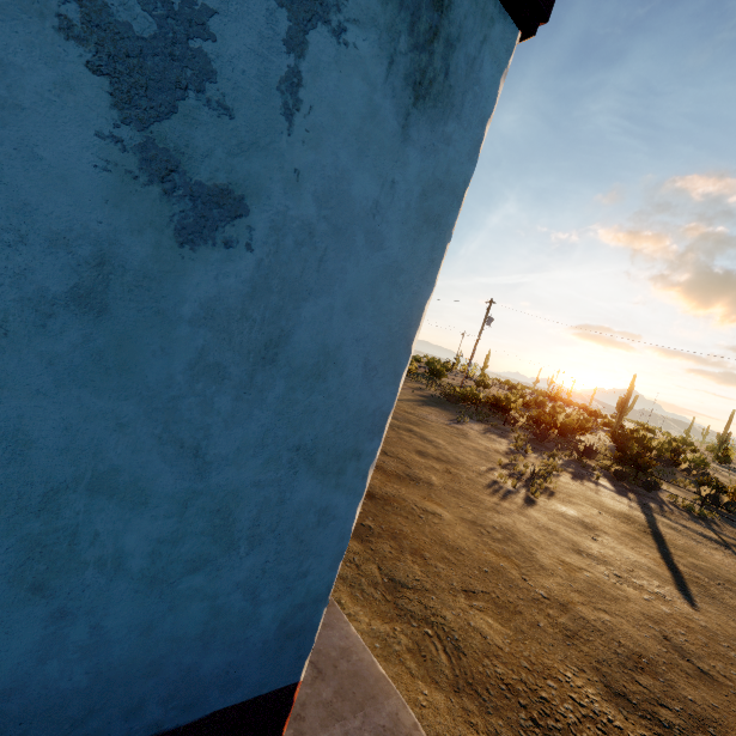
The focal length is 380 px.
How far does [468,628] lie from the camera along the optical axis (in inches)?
182

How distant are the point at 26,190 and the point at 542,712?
5411 millimetres

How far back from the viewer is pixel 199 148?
139 centimetres

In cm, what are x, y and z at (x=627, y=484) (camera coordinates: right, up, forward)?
(1283, -575, 1879)

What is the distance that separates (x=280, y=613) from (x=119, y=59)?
2549mm

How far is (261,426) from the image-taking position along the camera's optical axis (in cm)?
180

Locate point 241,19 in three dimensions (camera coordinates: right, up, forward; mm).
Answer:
(-446, 1226, 1363)

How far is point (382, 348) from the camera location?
2.10 metres

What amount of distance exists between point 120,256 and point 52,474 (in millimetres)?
814

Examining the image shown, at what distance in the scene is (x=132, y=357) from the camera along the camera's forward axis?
1.43m

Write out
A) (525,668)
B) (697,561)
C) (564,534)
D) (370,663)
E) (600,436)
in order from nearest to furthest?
1. (370,663)
2. (525,668)
3. (564,534)
4. (697,561)
5. (600,436)

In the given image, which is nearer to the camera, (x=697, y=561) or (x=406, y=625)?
(x=406, y=625)

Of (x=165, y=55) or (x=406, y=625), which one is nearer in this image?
(x=165, y=55)

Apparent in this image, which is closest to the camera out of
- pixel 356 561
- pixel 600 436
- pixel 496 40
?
pixel 496 40

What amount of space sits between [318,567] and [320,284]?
163 centimetres

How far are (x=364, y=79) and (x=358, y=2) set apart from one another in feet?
0.85

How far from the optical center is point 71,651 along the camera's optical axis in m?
1.56

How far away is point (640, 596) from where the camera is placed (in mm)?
7007

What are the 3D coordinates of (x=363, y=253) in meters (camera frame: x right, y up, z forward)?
(-0.02, 0.56, 1.88)

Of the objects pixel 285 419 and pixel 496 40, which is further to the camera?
pixel 496 40

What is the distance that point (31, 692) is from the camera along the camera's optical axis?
4.96 ft

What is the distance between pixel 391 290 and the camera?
204 cm

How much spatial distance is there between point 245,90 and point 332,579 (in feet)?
8.19
